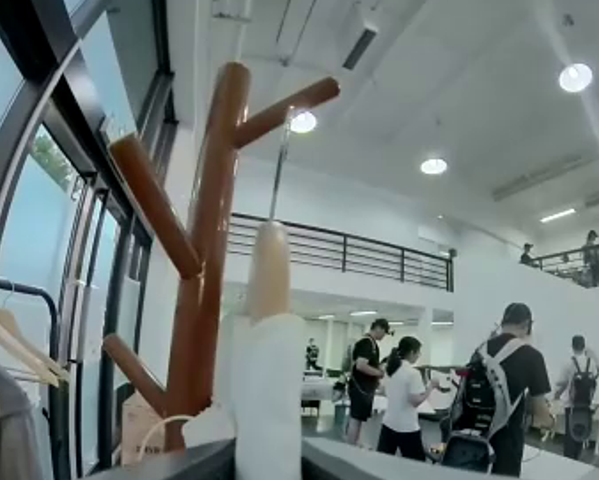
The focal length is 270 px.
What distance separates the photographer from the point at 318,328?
5.363 m

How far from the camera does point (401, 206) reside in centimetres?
628.5

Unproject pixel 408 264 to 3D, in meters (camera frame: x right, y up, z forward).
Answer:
(2.442, -0.485, 5.885)

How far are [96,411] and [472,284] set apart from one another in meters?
7.525

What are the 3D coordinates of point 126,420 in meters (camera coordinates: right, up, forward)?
(-1.584, -1.589, 1.755)

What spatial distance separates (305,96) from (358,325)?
232.61 inches

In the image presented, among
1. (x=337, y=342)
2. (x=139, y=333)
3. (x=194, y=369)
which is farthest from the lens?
(x=337, y=342)

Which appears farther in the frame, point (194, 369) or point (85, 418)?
point (85, 418)

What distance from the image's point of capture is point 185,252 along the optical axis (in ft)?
0.519

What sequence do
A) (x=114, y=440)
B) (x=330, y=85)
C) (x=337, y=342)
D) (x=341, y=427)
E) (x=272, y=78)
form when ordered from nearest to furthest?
(x=330, y=85)
(x=114, y=440)
(x=341, y=427)
(x=272, y=78)
(x=337, y=342)

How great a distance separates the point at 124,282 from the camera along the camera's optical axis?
2.357 m

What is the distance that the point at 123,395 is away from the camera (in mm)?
2283

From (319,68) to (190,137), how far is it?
2.242 m

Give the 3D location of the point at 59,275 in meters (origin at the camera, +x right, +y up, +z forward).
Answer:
(-1.378, -0.128, 1.194)

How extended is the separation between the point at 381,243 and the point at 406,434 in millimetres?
4262

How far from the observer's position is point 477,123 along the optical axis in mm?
4755

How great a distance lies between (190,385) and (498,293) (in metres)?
8.061

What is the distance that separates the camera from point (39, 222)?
101.0 centimetres

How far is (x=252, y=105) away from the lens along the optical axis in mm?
4694

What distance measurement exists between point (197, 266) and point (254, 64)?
4743mm

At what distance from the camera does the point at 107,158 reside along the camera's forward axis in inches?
62.22

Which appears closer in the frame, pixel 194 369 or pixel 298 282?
pixel 194 369

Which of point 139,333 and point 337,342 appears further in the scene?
point 337,342
